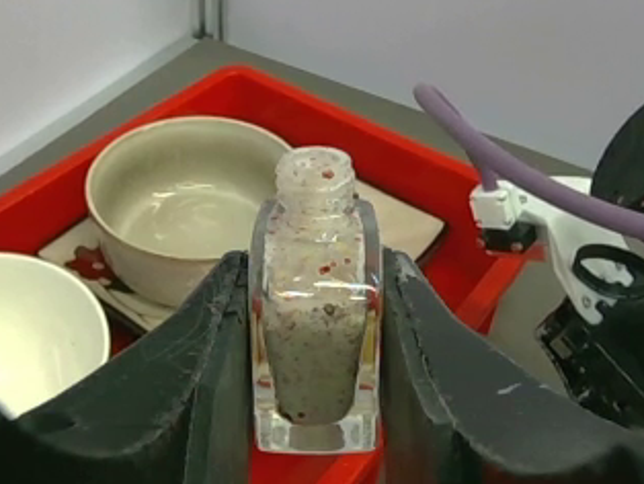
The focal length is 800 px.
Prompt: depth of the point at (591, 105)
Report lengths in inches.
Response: 28.2 in

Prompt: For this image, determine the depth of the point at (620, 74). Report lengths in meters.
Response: 0.688 m

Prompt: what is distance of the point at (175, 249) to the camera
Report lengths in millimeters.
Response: 554 mm

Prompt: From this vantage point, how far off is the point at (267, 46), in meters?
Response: 0.864 m

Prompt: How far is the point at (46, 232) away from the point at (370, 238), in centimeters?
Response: 46.2 cm

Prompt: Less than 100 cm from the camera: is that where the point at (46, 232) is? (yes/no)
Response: yes

